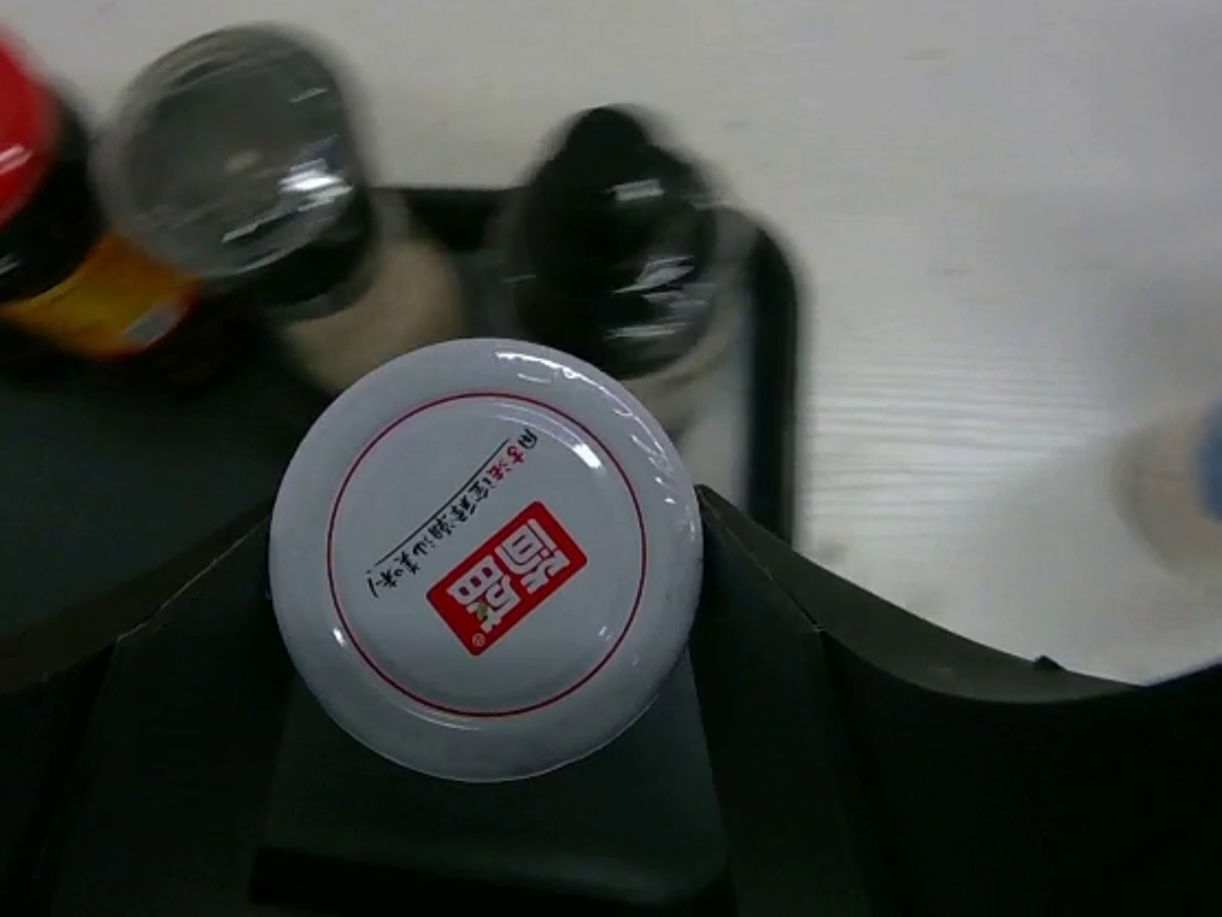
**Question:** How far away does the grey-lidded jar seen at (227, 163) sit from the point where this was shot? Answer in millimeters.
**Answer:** About 193 mm from the camera.

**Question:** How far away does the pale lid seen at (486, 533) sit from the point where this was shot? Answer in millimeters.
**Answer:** About 123 mm from the camera.

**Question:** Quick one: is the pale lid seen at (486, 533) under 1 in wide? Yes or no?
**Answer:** No.

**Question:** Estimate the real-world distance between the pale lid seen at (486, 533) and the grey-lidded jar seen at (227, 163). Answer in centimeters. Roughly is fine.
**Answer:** Somewhere around 12 cm.

